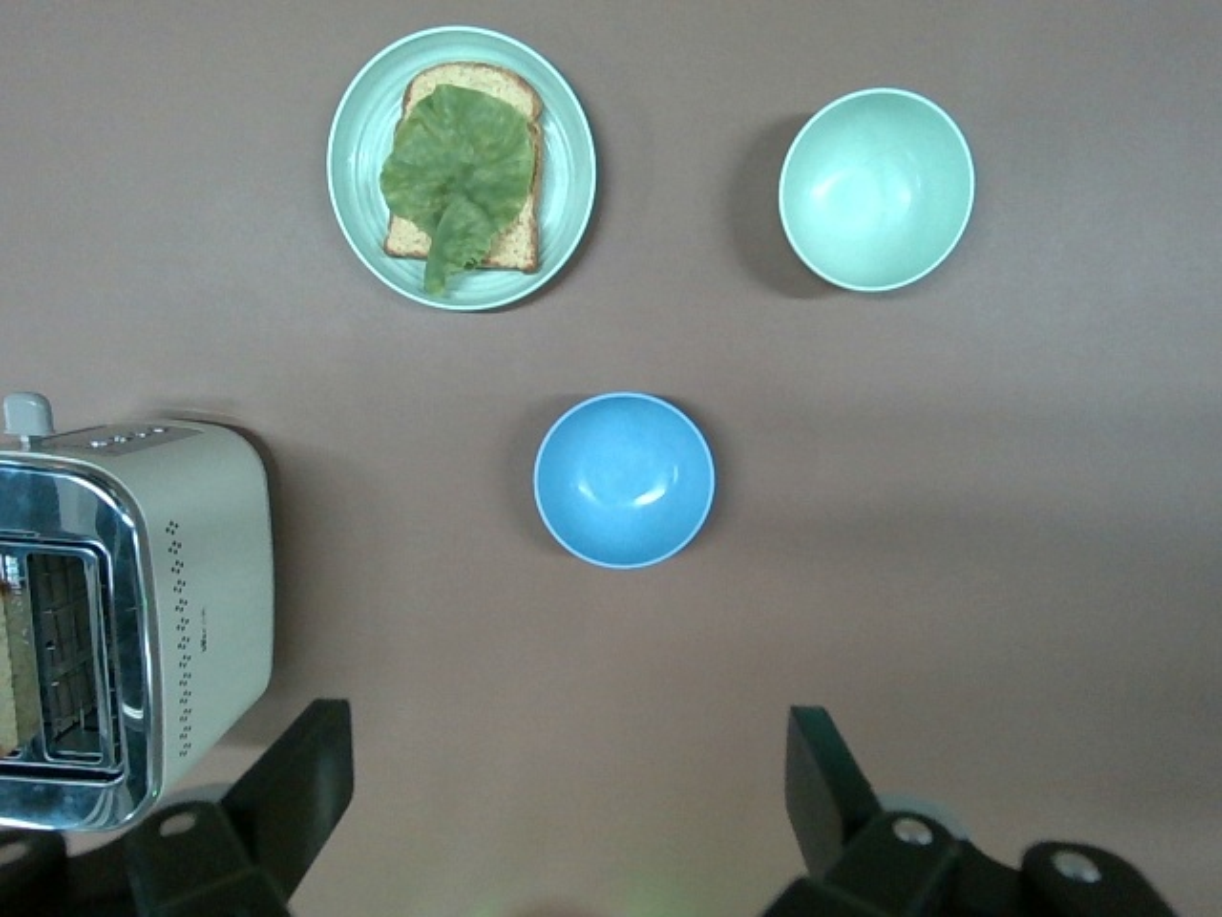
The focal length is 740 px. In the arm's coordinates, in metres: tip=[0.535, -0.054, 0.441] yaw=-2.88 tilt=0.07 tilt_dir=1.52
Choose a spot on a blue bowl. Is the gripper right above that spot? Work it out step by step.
Blue bowl: at (625, 482)
Going straight down, the gripper lands at: (616, 459)
Offset right in the image ≈ 0.006 m
Offset up in the image ≈ -0.019 m
Image right, in the arm's axes = (cos(yaw), sin(yaw)) = (cos(-2.88), sin(-2.88)) = (-0.966, -0.259)
Image up, in the arm's axes = (-sin(yaw), cos(yaw)) = (0.259, -0.966)
Move = offset right · image right + offset up · image up = 0.006 · (-0.966, -0.259) + (-0.019) · (0.259, -0.966) = (-0.011, 0.017) m
Target = tip + move = (0.535, -0.054) + (-0.011, 0.017) = (0.524, -0.037) m
Length of the move = √((-0.011)² + 0.017²) = 0.02025 m
Lined up (within 0.02 m)? 0.02025 ≥ 0.02, so no
